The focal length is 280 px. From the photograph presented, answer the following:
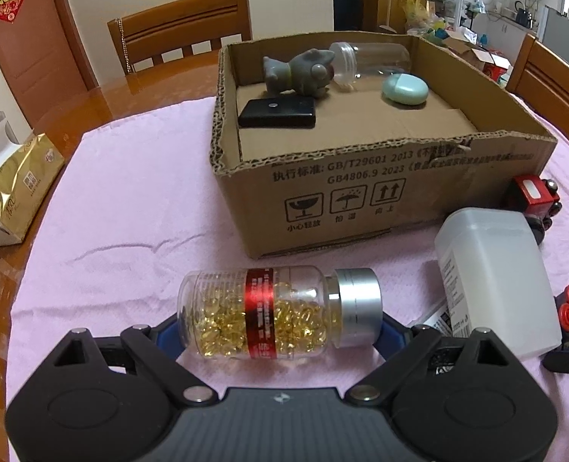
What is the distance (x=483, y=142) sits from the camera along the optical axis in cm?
12.5

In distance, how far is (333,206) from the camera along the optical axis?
14.8 cm

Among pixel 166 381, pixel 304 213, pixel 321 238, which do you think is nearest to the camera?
pixel 166 381

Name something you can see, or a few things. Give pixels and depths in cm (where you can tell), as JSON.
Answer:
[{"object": "clear jar", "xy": [368, 62]}, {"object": "black case", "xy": [277, 113], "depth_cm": 22.9}, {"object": "grey figurine", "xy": [298, 72], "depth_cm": 24.1}, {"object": "cardboard box", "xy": [361, 201], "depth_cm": 14.9}, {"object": "mint case", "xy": [405, 88], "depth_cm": 24.8}, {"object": "table", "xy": [133, 201], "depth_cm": 22.0}]

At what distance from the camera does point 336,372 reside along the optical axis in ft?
0.44

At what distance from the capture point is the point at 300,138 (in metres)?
0.22

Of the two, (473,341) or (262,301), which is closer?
(473,341)

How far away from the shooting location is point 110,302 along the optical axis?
0.16 meters

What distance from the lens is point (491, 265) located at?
0.11m

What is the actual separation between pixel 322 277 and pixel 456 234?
7.2 centimetres

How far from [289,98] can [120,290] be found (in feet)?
0.73

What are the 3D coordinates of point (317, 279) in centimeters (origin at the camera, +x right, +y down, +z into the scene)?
(1.4, 2.0, 11.7)

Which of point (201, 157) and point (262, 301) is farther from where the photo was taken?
point (201, 157)

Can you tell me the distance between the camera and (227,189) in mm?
125

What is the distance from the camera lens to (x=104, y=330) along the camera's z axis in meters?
0.15

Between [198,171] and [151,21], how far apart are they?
2.141ft

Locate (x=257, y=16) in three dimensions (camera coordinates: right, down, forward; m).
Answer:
(-0.173, -1.428, 1.473)

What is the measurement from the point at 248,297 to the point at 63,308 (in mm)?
165
